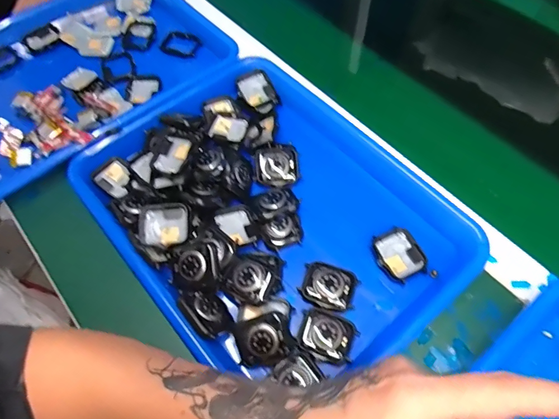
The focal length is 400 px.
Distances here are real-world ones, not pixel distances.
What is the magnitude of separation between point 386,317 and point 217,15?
0.46 m

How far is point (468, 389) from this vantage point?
0.18 m

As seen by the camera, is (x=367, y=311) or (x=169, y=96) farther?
(x=169, y=96)

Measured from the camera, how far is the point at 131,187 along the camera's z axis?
15.29 inches

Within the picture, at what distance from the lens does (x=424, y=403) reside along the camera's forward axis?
18.3cm

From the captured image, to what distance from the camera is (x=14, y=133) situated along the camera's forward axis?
1.406ft

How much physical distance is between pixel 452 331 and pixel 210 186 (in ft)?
0.81

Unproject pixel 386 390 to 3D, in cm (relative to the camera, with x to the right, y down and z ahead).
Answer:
(5.1, 8.6, 19.2)

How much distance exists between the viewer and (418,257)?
0.35m

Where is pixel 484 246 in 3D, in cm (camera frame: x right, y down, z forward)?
(17.1, 3.1, 33.8)

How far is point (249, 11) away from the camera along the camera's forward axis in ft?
2.38

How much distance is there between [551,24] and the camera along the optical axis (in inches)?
28.28

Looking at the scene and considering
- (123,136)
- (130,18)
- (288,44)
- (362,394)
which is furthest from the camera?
(288,44)

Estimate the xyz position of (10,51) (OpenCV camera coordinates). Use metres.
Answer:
(-0.324, -0.190, 0.486)

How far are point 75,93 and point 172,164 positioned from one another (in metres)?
0.17

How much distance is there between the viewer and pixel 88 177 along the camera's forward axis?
0.39m

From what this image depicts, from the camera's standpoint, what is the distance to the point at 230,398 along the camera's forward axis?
230mm

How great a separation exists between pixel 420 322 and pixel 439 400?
13.8 centimetres

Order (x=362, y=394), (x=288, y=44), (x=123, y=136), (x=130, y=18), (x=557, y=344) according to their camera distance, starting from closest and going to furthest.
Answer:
1. (x=362, y=394)
2. (x=557, y=344)
3. (x=123, y=136)
4. (x=130, y=18)
5. (x=288, y=44)

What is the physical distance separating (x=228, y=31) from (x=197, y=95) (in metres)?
0.17

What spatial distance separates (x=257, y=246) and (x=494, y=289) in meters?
0.21

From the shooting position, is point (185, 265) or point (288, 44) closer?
point (185, 265)

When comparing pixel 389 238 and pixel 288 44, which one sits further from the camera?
pixel 288 44
